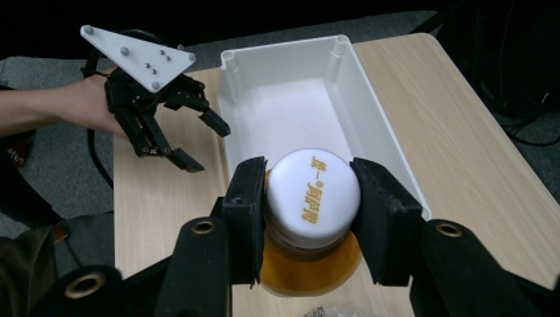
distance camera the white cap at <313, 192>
3.4 in
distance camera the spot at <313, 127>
17.9 in
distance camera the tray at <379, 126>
15.0 in
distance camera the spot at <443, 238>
2.5 in
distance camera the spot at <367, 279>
14.0 in
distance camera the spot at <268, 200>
3.4 in
